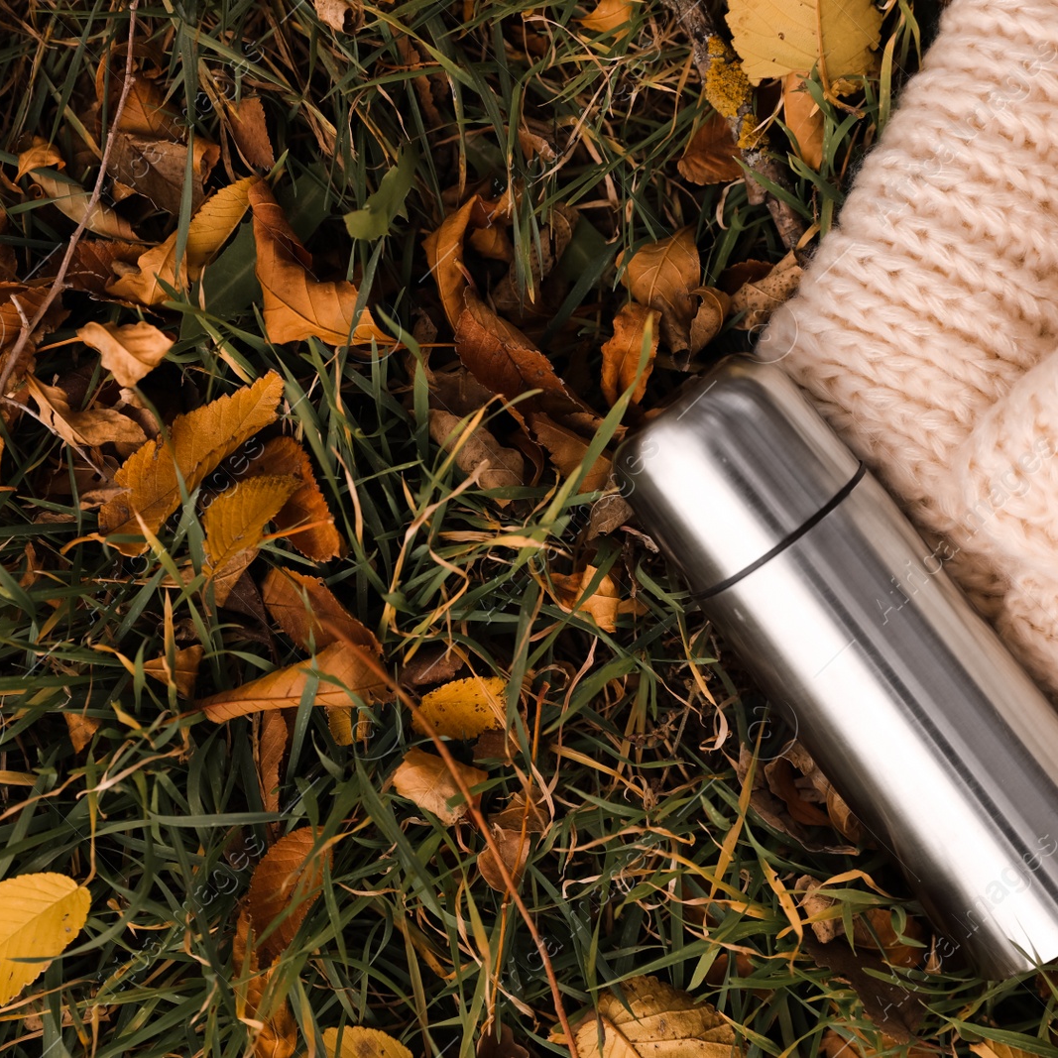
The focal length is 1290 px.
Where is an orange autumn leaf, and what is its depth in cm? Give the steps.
Pixel: (300, 288)
Edge pixels: (248, 189), (344, 343)
Span in pixels = sqrt((344 - 248)^2 + (343 - 189)^2) = 181 px
Actual span ≈ 6.7 cm
Distance = focal length * actual span / span in pixels = 1290 * 6.7 / 181 = 47.8 cm
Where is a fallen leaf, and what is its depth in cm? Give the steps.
Pixel: (296, 679)
Edge pixels: (198, 703), (383, 681)
Span in pixels = sqrt((383 - 198)^2 + (703 - 681)^2) = 186 px
Actual span ≈ 6.8 cm
Distance = focal length * actual span / span in pixels = 1290 * 6.8 / 186 = 47.2 cm
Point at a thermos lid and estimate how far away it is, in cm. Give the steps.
Pixel: (733, 471)
Edge pixels: (647, 531), (812, 408)
Span in pixels = sqrt((812 - 647)^2 + (531 - 408)^2) = 206 px
Actual span ≈ 7.0 cm
Distance = focal length * actual span / span in pixels = 1290 * 7.0 / 206 = 43.8 cm
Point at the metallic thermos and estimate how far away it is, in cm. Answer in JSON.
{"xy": [882, 668], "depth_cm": 45.1}
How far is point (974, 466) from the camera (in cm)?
43.2
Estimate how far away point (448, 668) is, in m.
0.491
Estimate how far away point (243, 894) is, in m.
0.489
